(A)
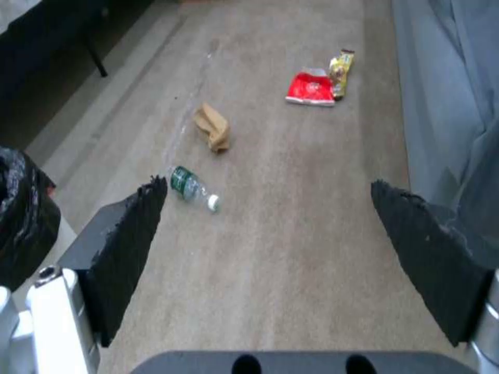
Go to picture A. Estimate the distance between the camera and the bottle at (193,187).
712 millimeters
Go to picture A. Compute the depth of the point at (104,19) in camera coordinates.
1625 millimeters
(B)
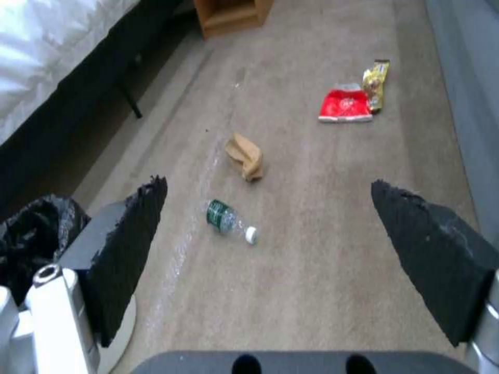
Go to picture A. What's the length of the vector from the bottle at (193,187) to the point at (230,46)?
700 millimeters
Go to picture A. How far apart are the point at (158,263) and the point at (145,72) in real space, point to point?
820 millimeters
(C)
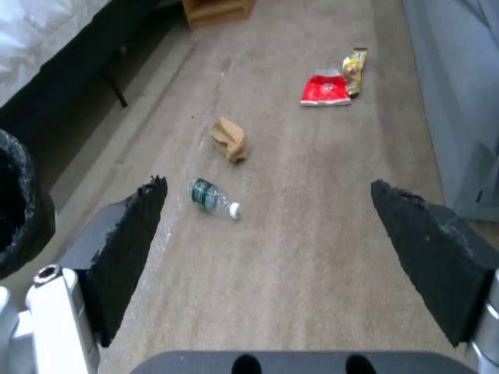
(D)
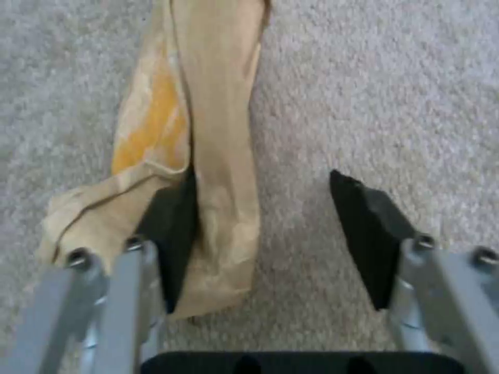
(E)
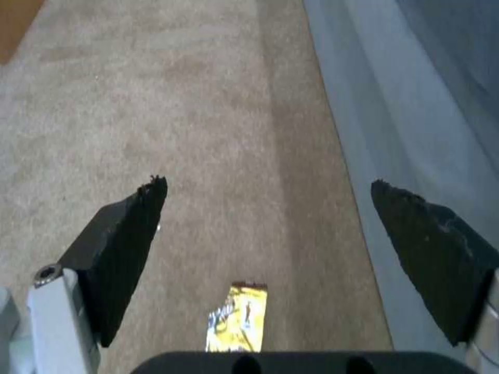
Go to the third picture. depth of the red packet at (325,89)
878 millimeters
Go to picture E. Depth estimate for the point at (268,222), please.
420 millimeters
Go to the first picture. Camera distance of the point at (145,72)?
1191 millimeters
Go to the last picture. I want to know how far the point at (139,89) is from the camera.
592 millimeters
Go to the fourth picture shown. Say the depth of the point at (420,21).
149 millimeters
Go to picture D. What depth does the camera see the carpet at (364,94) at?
140 millimeters
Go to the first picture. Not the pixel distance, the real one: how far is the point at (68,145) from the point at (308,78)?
930 millimeters
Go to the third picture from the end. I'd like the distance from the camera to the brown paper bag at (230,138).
822 millimeters
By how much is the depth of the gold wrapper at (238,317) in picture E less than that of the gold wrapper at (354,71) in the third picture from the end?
590 millimeters
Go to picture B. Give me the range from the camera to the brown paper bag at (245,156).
801 millimeters
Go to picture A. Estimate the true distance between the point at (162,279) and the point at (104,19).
1584 millimeters
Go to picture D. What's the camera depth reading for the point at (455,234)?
120 millimeters
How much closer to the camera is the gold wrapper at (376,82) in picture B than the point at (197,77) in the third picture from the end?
383 millimeters
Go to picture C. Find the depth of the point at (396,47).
966 millimeters
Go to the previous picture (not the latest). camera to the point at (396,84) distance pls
140 millimeters
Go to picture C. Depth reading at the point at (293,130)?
852 millimeters
